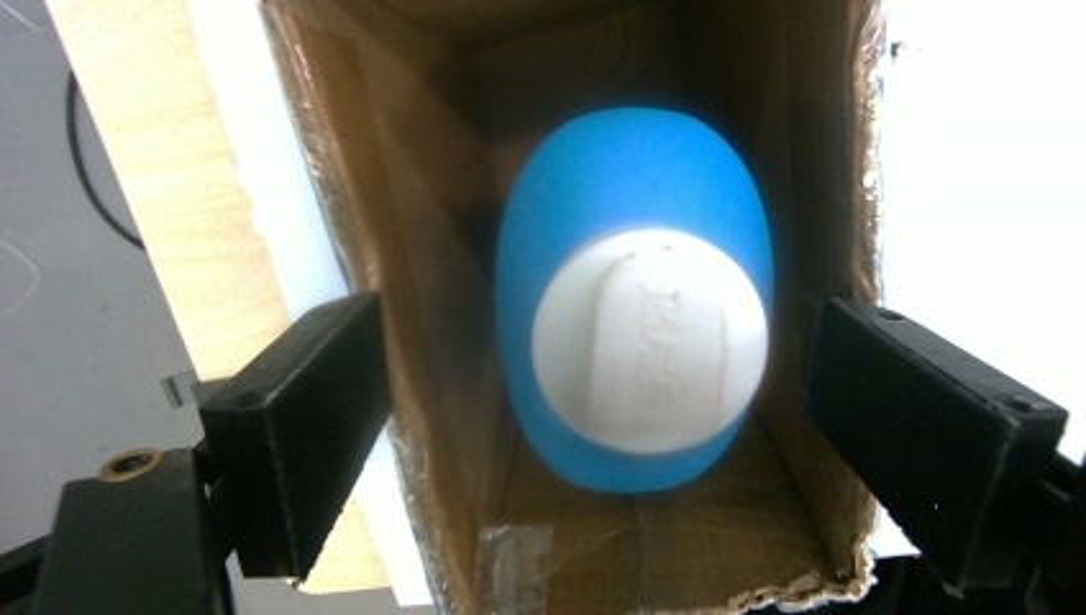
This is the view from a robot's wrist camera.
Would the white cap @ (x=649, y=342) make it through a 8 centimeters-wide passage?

yes

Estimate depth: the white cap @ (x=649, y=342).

around 7.2 centimeters

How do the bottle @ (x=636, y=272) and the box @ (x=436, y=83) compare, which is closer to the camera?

the bottle

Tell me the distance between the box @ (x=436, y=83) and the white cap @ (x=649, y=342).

around 14.4 centimeters

